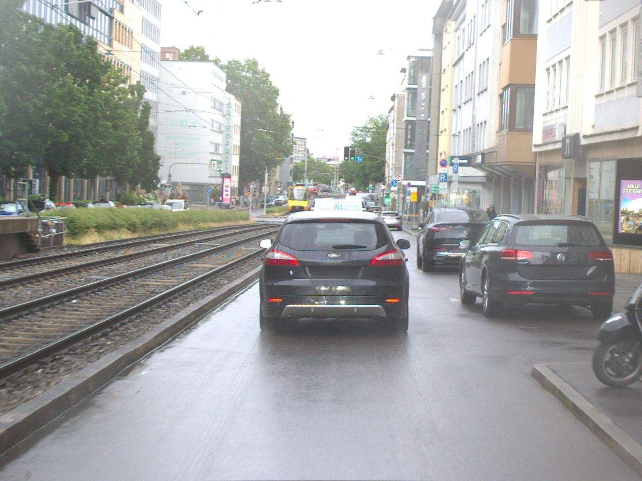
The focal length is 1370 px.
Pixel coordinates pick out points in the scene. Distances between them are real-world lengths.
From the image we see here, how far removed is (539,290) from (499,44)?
43646 millimetres

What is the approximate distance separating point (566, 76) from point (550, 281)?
83.3ft

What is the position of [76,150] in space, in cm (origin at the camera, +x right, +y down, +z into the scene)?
(-1407, -515, 7918)

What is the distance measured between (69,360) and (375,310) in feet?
11.8

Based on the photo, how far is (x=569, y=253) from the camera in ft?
61.3

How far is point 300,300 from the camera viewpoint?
1549 cm

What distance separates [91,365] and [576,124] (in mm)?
29087

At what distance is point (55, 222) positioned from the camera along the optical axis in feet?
136

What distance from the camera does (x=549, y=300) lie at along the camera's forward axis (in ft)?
62.4

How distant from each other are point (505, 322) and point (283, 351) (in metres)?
4.11

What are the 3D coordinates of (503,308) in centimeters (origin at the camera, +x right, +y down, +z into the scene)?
(258, 96, 1945)

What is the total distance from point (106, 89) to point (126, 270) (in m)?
52.0

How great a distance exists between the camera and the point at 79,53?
3088 inches

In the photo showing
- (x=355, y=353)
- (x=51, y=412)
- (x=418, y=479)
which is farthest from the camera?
(x=355, y=353)

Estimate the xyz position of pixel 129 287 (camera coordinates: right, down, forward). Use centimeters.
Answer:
(-347, 85, 2485)

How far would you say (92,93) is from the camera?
2693 inches

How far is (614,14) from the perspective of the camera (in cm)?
3419

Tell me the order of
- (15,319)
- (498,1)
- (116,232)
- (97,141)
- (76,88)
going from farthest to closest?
(97,141)
(76,88)
(498,1)
(116,232)
(15,319)

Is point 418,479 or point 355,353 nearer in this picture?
point 418,479

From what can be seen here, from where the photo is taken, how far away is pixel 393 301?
15487 mm

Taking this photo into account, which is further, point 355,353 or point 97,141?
point 97,141

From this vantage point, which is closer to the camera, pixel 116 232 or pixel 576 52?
pixel 576 52

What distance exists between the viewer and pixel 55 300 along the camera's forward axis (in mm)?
20491
